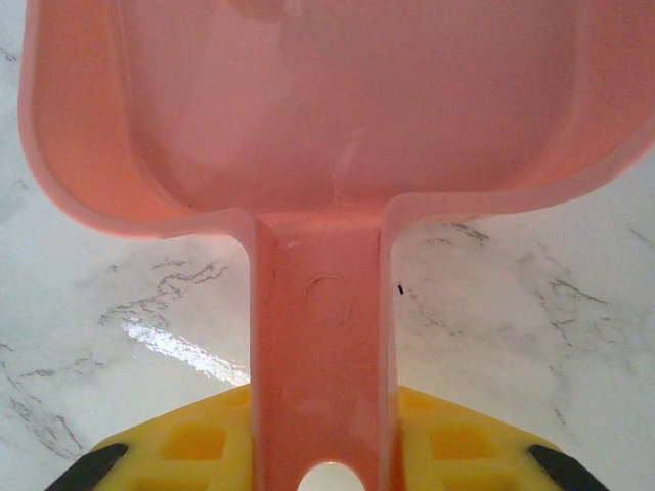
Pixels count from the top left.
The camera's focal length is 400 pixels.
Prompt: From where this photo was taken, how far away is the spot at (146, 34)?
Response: 11.7 cm

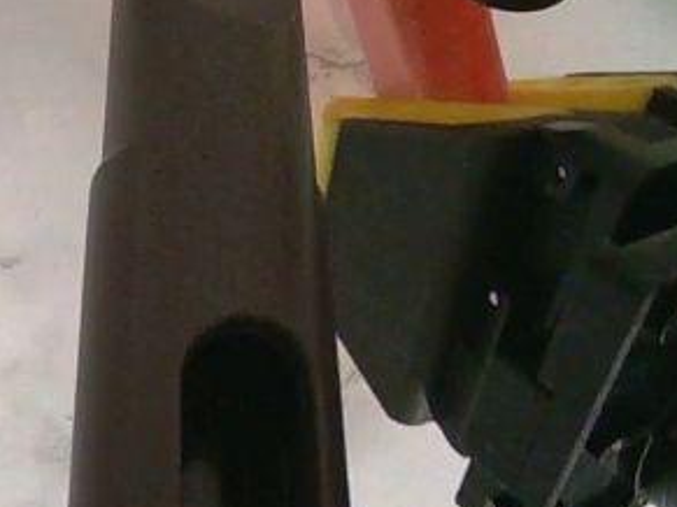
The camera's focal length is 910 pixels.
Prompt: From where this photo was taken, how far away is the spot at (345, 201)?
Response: 16.8 cm

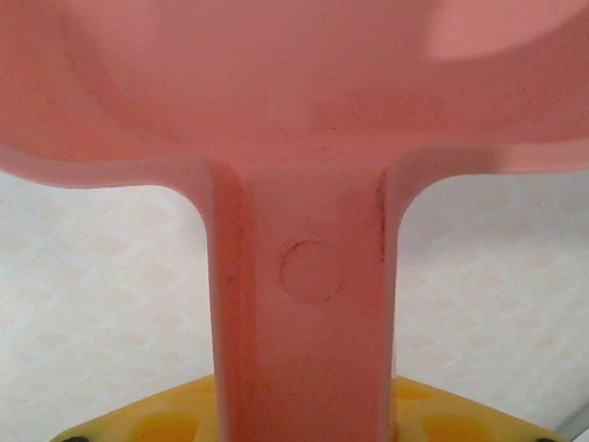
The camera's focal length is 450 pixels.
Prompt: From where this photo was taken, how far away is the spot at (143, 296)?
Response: 38.4 cm

